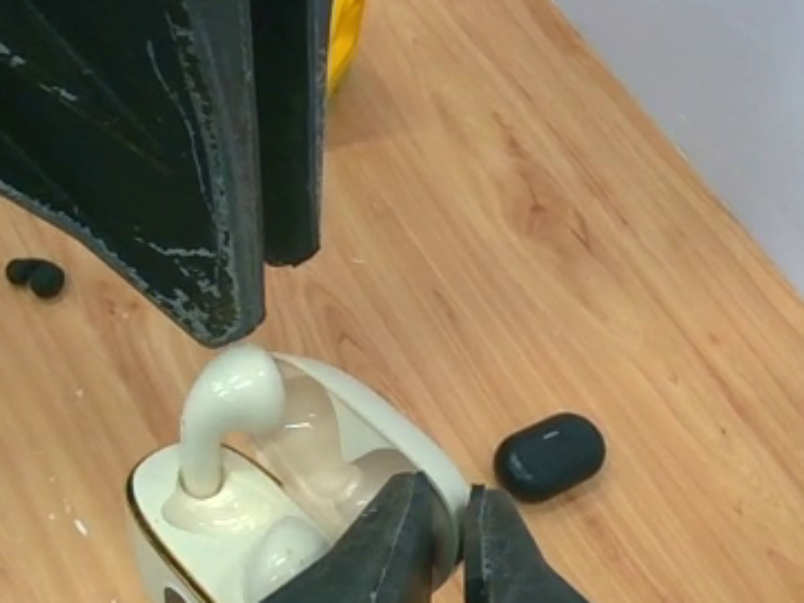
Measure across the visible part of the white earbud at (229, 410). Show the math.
Real size ~ 2.1 cm
Edge pixels: (179, 461), (275, 365)
Size in the image = sqrt((275 - 179)**2 + (461 - 365)**2) = 136 px
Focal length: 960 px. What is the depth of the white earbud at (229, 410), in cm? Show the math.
Distance = focal length * real size / size in the image = 960 * 2.1 / 136 = 14.8 cm
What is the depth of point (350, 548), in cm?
11.2
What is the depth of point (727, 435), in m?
0.579
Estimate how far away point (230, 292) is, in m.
0.148
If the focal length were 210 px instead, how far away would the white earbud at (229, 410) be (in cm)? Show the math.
Distance = focal length * real size / size in the image = 210 * 2.1 / 136 = 3.2 cm
